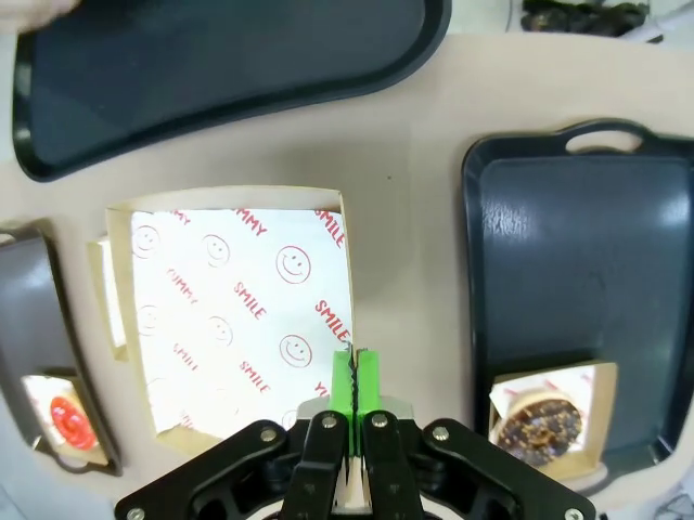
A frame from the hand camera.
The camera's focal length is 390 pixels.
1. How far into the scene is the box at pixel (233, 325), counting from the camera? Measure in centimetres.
20.1 centimetres
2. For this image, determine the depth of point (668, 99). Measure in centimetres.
27.7 centimetres
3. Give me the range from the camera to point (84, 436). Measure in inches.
17.2 inches
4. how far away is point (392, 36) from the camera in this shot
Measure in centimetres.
30.8 centimetres
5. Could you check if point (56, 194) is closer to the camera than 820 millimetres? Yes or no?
yes
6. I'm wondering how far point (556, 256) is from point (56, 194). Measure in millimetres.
571 millimetres
